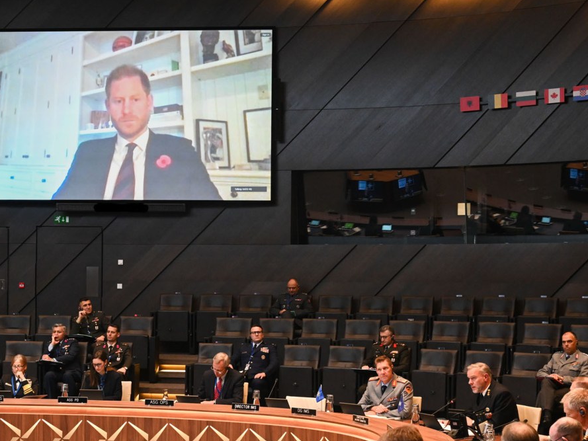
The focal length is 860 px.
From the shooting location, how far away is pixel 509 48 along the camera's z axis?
11.3 meters

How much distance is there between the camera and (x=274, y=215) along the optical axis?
12132 millimetres

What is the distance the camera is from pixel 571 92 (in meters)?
11.0

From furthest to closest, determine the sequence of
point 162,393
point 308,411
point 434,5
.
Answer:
point 434,5 → point 162,393 → point 308,411

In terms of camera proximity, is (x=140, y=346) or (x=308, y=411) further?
(x=140, y=346)

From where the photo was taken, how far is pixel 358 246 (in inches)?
469

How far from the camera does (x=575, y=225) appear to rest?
11.2 metres

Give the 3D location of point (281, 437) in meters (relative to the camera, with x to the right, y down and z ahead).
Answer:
(-0.08, 1.46, 5.75)

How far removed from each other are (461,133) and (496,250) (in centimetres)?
164

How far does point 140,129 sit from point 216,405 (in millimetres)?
6518

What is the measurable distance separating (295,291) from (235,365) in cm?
217

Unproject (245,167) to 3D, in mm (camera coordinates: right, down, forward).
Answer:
(-691, -747, 12083)

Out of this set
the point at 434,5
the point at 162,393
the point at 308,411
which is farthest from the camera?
the point at 434,5

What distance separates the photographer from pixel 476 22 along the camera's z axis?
37.8ft

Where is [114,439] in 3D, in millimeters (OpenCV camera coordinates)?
(-1307, 1590, 6214)

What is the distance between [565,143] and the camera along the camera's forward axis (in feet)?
36.1

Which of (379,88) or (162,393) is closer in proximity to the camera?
(162,393)

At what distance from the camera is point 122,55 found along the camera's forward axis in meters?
12.2

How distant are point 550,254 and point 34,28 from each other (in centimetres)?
794

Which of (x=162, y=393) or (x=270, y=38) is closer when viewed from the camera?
(x=162, y=393)

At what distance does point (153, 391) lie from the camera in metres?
10.1

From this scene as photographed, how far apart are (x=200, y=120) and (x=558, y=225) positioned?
510 cm

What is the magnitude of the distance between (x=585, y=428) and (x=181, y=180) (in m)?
8.37
